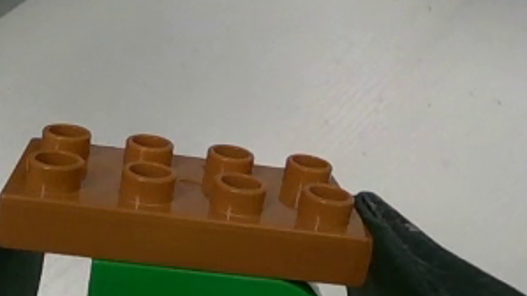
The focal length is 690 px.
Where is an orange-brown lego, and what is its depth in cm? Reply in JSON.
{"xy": [226, 214], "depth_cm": 11.7}
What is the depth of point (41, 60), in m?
0.373
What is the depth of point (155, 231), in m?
0.114
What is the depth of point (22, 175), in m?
0.121
